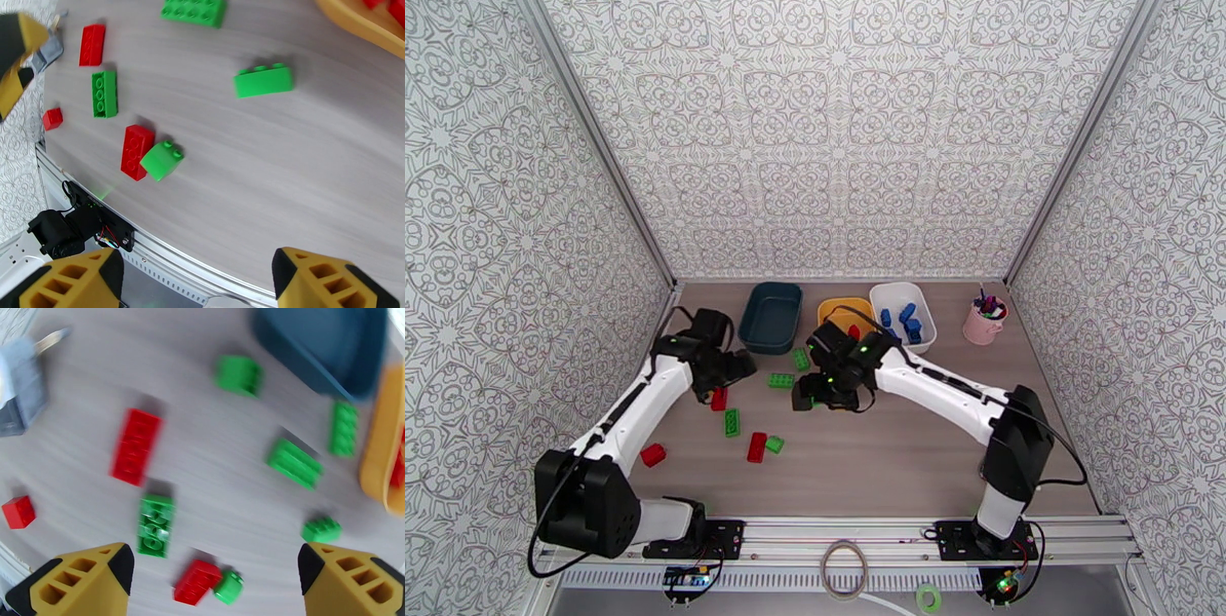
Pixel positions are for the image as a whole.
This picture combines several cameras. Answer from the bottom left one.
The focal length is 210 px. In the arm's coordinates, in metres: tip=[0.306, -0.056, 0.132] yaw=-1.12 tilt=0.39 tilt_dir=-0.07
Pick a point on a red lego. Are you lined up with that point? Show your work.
Red lego: at (135, 446)
Where the gripper would land: (185, 488)
Error right in the picture ≈ -0.047 m
Error up in the picture ≈ 0.044 m
Picture right, in the arm's axes = (cos(yaw), sin(yaw)) = (cos(-1.12), sin(-1.12)) = (0.436, -0.900)
Picture up, in the arm's axes = (-sin(yaw), cos(yaw)) = (0.900, 0.436)
Move = error right * picture right + error up * picture up = -0.047 * (0.436, -0.900) + 0.044 * (0.900, 0.436) = (0.019, 0.061) m
Target = tip + move = (0.306, -0.056) + (0.019, 0.061) = (0.325, 0.005) m
Distance to move = sqrt(0.019^2 + 0.061^2) = 0.064 m
Lined up (within 0.02 m)? 0.064 >= 0.02, so no
